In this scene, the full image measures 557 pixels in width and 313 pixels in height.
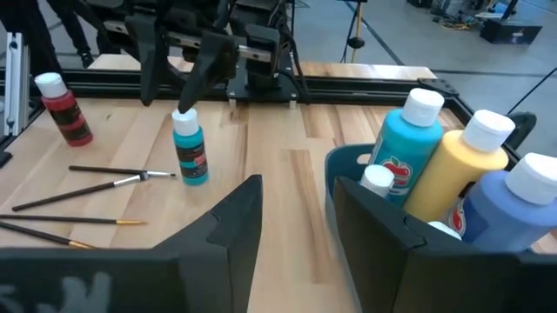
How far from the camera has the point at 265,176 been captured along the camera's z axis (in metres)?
0.380

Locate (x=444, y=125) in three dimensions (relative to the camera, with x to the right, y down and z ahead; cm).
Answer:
(30.0, -5.7, 50.0)

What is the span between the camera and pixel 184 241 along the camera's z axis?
0.201 feet

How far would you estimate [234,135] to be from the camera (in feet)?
1.448

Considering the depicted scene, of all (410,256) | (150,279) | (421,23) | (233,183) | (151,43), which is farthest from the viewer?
(421,23)

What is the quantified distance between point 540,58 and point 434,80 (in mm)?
3743

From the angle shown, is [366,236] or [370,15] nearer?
[366,236]

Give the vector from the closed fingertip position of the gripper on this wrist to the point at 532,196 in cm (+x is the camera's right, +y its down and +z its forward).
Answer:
(15.1, 0.6, 6.7)

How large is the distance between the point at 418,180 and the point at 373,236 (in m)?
0.225

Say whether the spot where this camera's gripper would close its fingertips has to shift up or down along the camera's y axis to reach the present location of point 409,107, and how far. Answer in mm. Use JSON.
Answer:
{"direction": "up", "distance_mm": 61}

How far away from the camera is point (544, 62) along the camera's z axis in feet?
9.989

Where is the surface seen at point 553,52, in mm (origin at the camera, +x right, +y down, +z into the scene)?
(3207, -1220, 3246)

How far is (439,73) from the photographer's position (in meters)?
2.688

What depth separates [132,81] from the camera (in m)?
0.519

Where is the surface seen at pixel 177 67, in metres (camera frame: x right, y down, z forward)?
(-0.210, -0.193, 0.599)

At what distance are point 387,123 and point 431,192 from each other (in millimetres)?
73

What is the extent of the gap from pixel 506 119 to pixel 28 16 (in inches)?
23.74

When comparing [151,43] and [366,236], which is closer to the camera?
[366,236]

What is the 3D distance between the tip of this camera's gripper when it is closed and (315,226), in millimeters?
228

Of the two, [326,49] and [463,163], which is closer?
[463,163]

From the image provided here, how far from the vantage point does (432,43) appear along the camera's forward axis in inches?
128.88

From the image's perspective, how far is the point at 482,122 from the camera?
0.208 meters

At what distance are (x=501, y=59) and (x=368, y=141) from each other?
3.640 m

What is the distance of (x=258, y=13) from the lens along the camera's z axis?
421 mm

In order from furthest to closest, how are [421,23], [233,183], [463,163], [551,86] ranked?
[421,23], [551,86], [233,183], [463,163]

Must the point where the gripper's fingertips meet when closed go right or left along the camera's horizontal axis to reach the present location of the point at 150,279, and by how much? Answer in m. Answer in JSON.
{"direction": "left", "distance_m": 0.026}

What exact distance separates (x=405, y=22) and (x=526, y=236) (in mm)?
4411
